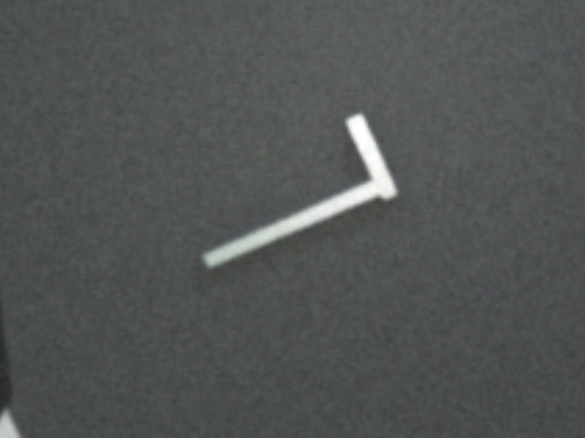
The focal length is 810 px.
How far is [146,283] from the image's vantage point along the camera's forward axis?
0.188m

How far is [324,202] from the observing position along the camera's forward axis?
0.173m

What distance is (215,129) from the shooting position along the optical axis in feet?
0.582

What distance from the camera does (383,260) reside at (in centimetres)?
17.9

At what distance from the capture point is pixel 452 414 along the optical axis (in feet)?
0.606

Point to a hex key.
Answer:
(316, 207)

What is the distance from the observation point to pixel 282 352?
18.7 cm

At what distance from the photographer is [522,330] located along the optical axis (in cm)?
17.9
